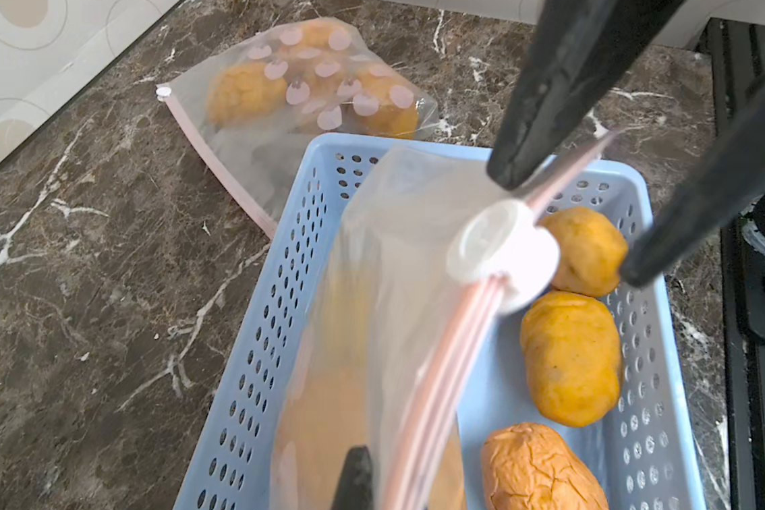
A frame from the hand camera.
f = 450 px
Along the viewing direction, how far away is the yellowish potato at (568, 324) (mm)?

Roughly 295mm.

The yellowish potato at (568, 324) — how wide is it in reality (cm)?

Roughly 6cm.

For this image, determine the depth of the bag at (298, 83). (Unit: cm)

Roughly 46cm.

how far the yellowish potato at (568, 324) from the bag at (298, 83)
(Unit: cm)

Roughly 32cm.

